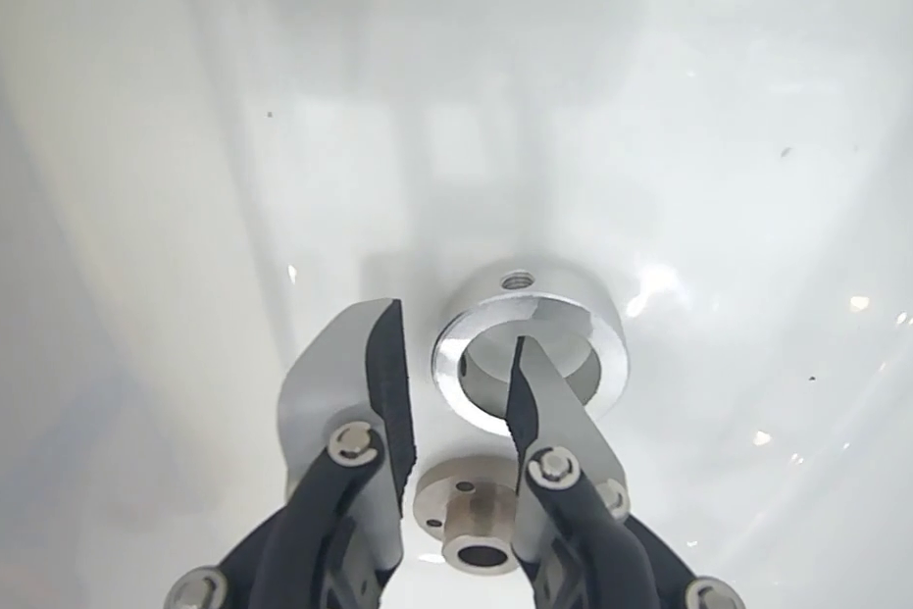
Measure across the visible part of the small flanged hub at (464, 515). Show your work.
True size ≈ 4.4 cm
Edge pixels: (464, 456), (465, 572)
Size in the image = √((465 − 464)² + (572 − 456)²) = 116 px
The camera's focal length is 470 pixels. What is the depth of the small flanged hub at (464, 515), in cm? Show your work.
Distance = focal length × true size ÷ size in the image = 470 × 4.4 ÷ 116 = 17.8 cm
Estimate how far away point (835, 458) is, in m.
0.152
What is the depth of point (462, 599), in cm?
25.0
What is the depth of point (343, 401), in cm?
8.9
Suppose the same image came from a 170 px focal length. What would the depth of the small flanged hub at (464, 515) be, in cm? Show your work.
Distance = focal length × true size ÷ size in the image = 170 × 4.4 ÷ 116 = 6.4 cm
